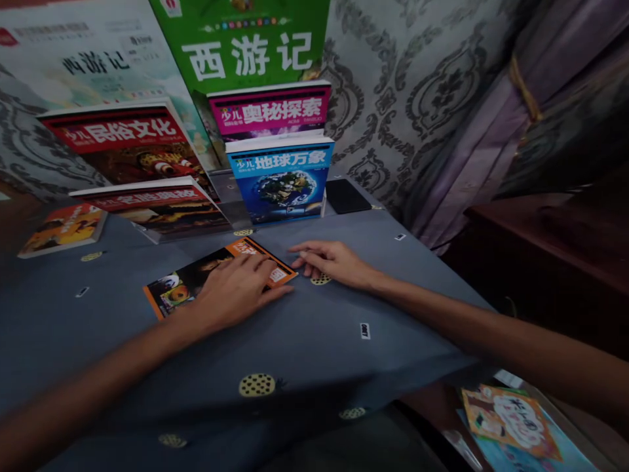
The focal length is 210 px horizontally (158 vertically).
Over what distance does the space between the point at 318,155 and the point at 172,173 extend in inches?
8.98

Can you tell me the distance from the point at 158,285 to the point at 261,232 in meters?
0.216

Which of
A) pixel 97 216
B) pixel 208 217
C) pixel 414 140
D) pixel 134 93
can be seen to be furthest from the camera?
pixel 414 140

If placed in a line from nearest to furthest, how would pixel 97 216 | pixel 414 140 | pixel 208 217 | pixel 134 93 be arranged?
pixel 134 93, pixel 208 217, pixel 97 216, pixel 414 140

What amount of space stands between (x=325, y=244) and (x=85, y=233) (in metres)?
0.527

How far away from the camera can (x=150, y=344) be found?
0.191 m

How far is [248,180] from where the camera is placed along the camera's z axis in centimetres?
31.2

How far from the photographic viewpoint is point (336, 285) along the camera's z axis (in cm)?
32.4

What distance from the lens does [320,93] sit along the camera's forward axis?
10.10 inches

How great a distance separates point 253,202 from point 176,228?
17.9cm

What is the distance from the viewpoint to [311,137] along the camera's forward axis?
298 mm

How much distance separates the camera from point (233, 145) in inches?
10.68

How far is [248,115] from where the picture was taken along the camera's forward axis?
0.254 metres

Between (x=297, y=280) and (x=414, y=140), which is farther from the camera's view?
(x=414, y=140)

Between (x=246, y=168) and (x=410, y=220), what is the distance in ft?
3.240

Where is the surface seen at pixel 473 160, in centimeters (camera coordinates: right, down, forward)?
(51.3, -33.3, 79.5)

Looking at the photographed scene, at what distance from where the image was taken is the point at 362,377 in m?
0.247

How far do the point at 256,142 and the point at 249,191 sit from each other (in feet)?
0.312

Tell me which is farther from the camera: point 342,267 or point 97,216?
point 97,216

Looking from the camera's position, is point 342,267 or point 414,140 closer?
point 342,267

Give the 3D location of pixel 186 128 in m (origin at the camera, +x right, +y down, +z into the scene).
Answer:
(-0.186, -0.208, 0.272)

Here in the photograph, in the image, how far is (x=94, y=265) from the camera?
0.332m

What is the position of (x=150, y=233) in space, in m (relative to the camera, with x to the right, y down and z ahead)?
(-0.326, -0.008, 0.361)
